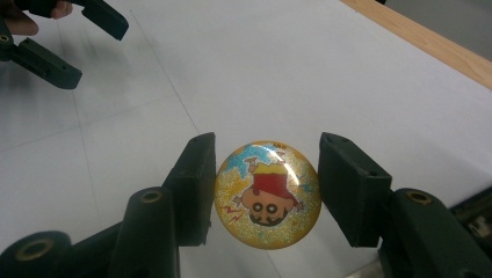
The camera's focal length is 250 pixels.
distance from camera to the round glittery yellow badge in cm?
Answer: 8.3 centimetres
What's the grasp width for the round glittery yellow badge in cm?
Answer: 3.5 centimetres
